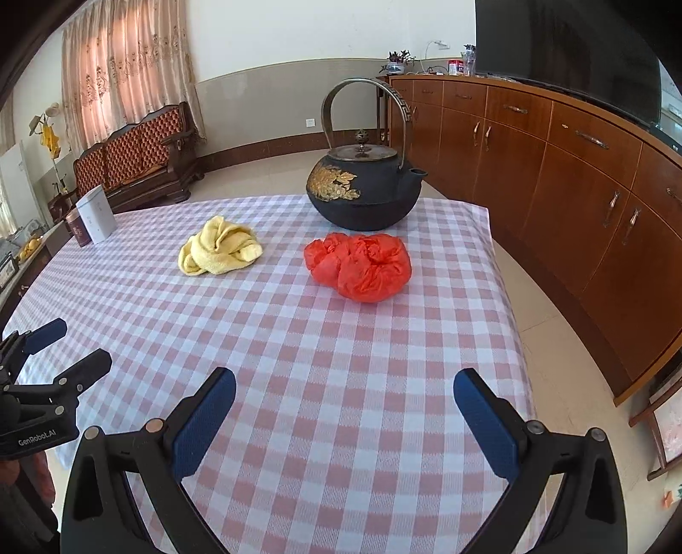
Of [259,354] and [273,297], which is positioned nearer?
[259,354]

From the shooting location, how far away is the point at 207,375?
19.0cm

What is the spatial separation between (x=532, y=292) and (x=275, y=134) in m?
2.47

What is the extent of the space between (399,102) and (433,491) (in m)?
0.33

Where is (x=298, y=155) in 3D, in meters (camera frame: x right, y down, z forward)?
(-0.444, -1.339, 2.254)

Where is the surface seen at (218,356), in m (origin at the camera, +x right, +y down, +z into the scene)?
(-0.108, 0.055, 0.203)

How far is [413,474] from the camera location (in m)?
0.13

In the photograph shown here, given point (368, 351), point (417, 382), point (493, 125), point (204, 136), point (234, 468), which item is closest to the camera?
point (234, 468)

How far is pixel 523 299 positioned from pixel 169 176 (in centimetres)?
233.0

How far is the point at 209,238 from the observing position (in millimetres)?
257

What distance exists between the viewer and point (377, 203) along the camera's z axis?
0.27 m

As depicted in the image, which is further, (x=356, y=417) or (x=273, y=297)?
(x=273, y=297)

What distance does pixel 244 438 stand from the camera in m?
0.15

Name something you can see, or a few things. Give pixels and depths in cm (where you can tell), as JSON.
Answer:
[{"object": "white box", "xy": [97, 217]}, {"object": "crumpled yellow cloth", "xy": [220, 252], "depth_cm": 25.9}, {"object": "black iron teapot", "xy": [367, 192], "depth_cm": 26.4}, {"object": "crumpled red plastic bag", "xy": [360, 266], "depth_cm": 21.0}, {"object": "pink checked tablecloth", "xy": [299, 341], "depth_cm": 21.2}]

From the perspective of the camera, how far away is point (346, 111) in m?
2.10

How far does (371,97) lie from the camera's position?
6.644 feet

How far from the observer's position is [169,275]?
0.29 m

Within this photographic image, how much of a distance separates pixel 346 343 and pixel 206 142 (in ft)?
8.95
